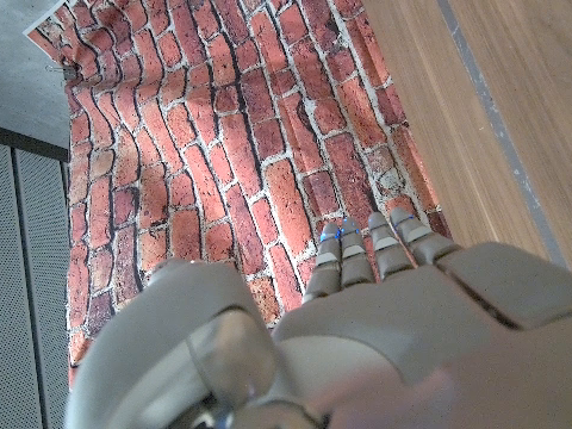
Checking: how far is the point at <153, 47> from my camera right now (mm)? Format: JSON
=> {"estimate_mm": 830}
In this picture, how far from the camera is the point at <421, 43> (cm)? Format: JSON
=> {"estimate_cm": 36.3}
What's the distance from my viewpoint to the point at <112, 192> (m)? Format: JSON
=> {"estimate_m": 0.709}
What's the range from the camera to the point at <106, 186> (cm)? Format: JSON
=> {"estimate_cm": 72.5}
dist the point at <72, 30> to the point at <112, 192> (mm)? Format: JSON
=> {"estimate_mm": 544}
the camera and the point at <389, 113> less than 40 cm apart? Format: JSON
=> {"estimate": false}
